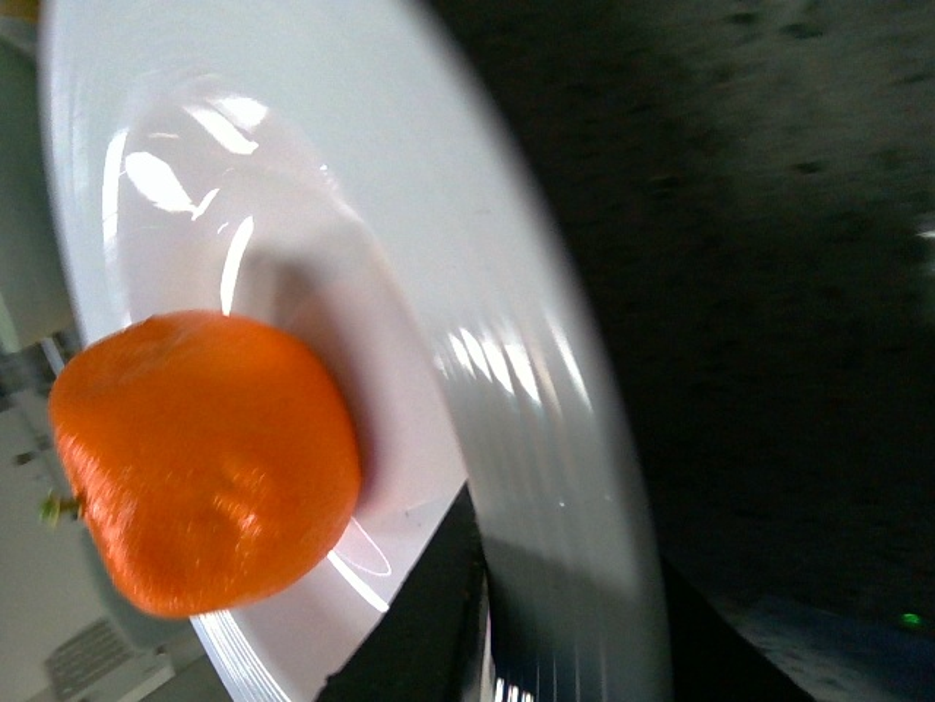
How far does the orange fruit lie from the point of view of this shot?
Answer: Roughly 11.3 centimeters.
